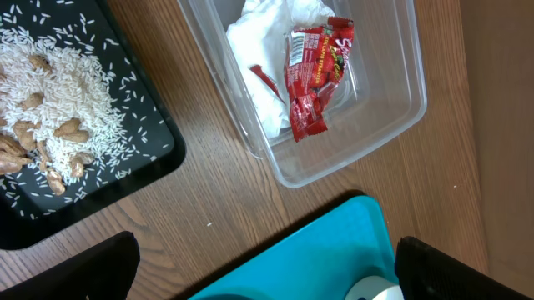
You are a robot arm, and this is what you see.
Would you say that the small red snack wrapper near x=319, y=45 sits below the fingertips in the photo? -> no
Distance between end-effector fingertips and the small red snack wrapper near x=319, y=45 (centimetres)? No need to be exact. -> 23
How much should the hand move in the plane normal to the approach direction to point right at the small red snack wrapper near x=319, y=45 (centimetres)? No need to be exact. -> right 5, then up 5
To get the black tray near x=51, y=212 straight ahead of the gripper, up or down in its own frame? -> down
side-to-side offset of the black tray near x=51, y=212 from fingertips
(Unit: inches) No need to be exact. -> left 9
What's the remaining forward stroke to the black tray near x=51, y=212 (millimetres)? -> 147
